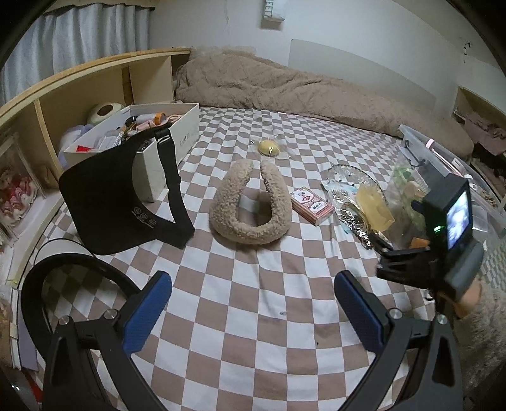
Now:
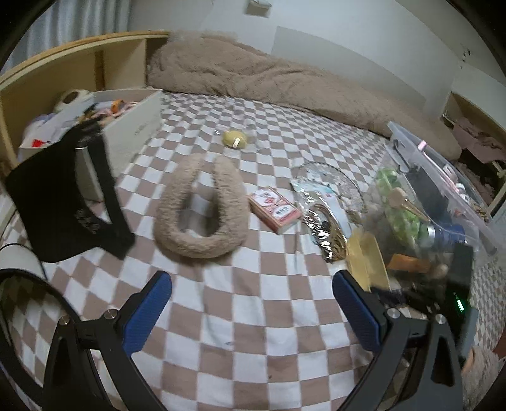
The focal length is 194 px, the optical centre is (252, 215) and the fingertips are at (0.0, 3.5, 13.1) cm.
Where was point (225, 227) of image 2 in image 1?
[276, 217]
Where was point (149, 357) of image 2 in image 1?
[211, 330]
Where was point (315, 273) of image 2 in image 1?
[348, 256]
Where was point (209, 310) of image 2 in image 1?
[265, 286]
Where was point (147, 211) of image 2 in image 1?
[201, 209]
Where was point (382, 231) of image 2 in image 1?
[402, 221]
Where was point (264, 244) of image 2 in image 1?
[304, 234]
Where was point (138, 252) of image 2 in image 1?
[197, 242]
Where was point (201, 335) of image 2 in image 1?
[259, 308]
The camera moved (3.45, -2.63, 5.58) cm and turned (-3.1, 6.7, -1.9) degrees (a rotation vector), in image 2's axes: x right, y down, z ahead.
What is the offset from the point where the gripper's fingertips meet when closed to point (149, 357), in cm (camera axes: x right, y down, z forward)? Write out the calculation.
Match in image 1: (211, 330)
Lens distortion: too large to triangulate
Depth ≈ 15.1 cm
Right of the camera ≈ -11.7 cm
Down from the camera ≈ 16.1 cm
Offset = (right, down, depth) - fingertips = (-11.7, 16.1, 15.1) - (0.0, 3.5, 13.1) = (-11.7, 12.6, 2.0) cm
Between the fingers? no
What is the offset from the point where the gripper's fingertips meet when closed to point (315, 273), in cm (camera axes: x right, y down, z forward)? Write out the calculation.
Match in image 1: (348, 256)
Lens distortion: noticeable, but triangulation still works here
Without the rotation = (348, 256) rotated by (3.1, -6.7, 1.9) degrees = (319, 246)
Parallax in y = 246 - 273 = -27 px
Pixels from centre = 246 - 215 = 31 px
Depth = (focal length × move down - pixels from centre × move ahead) / parallax = (194 × (-2.63) - 31 × 5.58) / (-27) = (-510.22 - 172.98) / (-27) = -683.2 / (-27) = 25.3 cm
Right of the camera ≈ 8.8 cm
Down from the camera ≈ 8.2 cm
Offset = (right, down, depth) - fingertips = (8.8, 8.2, 25.3) - (0.0, 3.5, 13.1) = (8.8, 4.7, 12.2) cm
Between the fingers? no
